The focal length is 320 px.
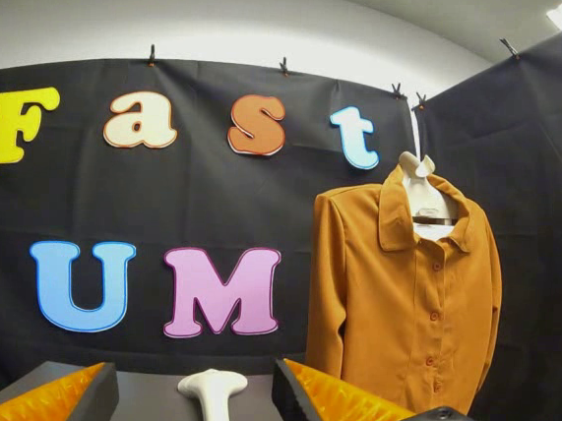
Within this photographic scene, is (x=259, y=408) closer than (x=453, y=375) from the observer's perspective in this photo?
Yes

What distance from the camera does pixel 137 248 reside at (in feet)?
2.83

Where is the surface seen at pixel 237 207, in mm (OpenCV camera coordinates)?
(-136, -13, 1015)

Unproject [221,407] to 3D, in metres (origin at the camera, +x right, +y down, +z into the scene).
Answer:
(-0.061, 0.299, 0.348)

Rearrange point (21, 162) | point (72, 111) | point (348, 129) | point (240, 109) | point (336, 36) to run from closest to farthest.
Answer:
point (21, 162)
point (72, 111)
point (240, 109)
point (348, 129)
point (336, 36)

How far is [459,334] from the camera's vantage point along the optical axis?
20.02 inches

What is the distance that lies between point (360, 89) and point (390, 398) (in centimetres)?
141.9

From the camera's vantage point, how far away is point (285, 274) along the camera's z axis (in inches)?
39.95

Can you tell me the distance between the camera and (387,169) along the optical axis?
130.9cm

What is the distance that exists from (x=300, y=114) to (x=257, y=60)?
341 mm

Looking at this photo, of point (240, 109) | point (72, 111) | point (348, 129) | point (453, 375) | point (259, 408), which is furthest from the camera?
point (348, 129)

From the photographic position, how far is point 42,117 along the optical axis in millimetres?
814

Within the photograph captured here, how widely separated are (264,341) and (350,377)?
0.56 meters

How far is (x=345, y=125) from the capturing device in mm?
1287

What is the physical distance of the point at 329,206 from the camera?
52.7 cm

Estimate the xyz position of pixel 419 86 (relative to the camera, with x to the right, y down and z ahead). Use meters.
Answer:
(0.857, -0.821, 1.636)

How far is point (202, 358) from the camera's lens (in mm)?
859

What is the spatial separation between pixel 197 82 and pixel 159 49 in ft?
0.84

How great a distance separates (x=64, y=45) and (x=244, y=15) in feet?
2.81

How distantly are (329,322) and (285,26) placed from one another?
1.56 metres

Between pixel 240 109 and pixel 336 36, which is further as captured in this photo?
pixel 336 36

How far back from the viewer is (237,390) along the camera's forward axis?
1.492ft
